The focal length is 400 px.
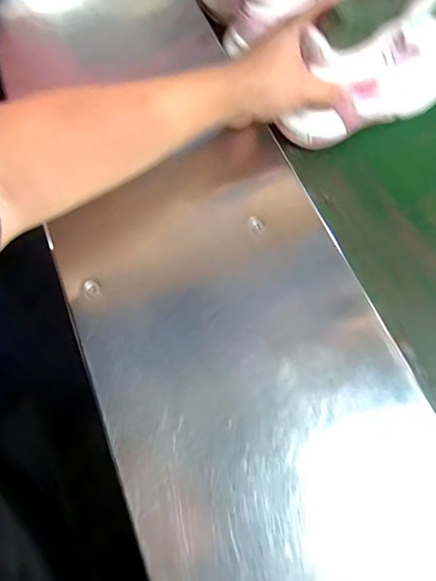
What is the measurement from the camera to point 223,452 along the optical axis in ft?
1.14

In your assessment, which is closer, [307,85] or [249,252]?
[307,85]

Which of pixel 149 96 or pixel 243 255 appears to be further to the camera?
pixel 243 255

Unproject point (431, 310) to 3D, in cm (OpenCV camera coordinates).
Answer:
(19.2, 1.7, 37.4)

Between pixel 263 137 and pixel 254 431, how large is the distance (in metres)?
0.29

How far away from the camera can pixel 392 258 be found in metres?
0.39

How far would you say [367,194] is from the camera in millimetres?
412

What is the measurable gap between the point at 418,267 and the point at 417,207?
67 mm

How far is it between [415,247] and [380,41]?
0.19 m

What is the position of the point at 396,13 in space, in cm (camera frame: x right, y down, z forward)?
(14.7, -22.8, 32.0)

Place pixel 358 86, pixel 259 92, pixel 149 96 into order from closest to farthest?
pixel 149 96
pixel 259 92
pixel 358 86

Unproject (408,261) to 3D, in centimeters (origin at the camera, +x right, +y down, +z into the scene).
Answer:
(17.8, -2.8, 38.6)

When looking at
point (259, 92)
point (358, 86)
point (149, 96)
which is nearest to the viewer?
point (149, 96)

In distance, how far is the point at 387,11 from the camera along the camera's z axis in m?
0.32

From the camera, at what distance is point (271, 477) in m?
0.33

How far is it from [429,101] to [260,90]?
0.720ft

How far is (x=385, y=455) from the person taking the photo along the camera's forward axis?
31.8cm

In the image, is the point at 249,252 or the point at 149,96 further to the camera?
the point at 249,252

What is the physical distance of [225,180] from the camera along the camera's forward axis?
16.77 inches

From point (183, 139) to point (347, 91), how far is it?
0.509ft

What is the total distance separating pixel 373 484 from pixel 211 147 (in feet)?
1.10

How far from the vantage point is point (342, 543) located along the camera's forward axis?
0.992 ft

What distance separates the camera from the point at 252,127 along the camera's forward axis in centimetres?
41.4
